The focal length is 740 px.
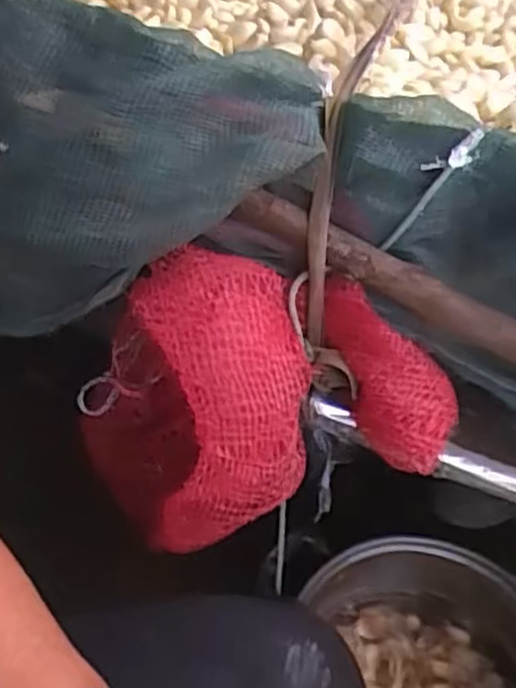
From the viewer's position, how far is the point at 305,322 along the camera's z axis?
475mm

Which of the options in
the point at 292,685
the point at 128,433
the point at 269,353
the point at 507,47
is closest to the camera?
the point at 292,685

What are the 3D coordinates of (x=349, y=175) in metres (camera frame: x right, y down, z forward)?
(0.055, -0.102, 0.442)

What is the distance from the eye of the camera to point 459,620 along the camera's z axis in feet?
2.739

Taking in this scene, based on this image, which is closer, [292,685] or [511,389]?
[292,685]

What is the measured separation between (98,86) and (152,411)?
0.209m

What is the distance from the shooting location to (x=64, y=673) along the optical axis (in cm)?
30.6

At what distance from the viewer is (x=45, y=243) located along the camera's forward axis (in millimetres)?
428

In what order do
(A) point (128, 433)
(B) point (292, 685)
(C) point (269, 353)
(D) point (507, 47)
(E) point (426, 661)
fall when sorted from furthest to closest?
(E) point (426, 661), (D) point (507, 47), (A) point (128, 433), (C) point (269, 353), (B) point (292, 685)

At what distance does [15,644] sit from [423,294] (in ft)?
0.930

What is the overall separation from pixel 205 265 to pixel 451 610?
1.883 feet

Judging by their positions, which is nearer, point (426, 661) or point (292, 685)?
point (292, 685)

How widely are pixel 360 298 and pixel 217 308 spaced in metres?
0.094

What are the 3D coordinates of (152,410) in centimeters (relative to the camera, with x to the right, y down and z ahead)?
(-7.0, 4.3, 48.8)

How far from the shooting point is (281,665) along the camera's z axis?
39.0cm

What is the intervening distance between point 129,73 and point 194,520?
10.61 inches

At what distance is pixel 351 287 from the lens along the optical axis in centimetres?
45.4

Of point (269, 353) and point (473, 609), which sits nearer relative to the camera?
point (269, 353)

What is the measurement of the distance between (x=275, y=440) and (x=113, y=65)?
0.795ft

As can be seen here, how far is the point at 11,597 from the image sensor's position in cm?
32.1

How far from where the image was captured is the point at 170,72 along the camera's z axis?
0.416 metres

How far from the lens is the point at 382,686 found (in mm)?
801

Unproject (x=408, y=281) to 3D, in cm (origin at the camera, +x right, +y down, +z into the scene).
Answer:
(9.0, -3.8, 44.4)
